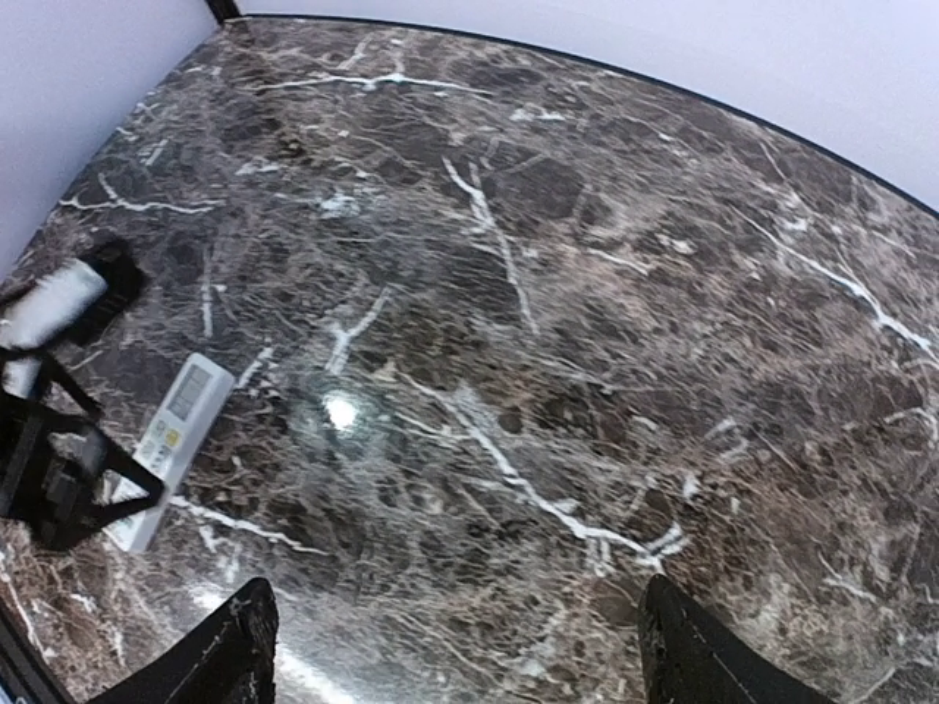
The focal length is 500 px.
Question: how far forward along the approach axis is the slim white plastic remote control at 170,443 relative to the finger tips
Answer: Approximately 18.1 cm.

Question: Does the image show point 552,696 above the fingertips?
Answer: No.

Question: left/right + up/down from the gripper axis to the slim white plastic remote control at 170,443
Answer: 19.4 cm to the left, 9.7 cm down.

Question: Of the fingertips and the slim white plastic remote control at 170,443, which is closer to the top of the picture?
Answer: The slim white plastic remote control at 170,443.

